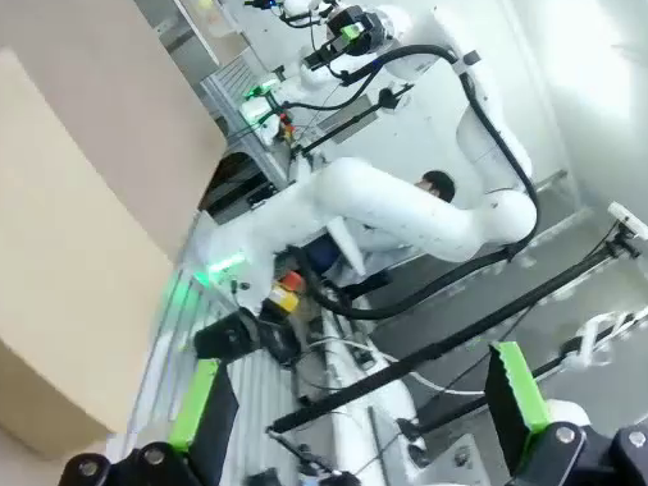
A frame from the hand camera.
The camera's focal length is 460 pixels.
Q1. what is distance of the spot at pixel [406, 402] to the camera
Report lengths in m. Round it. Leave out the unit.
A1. 1.4

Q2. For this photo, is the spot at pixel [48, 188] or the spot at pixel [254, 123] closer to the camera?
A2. spot at pixel [48, 188]

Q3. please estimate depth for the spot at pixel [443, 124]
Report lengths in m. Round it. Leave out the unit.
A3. 3.5

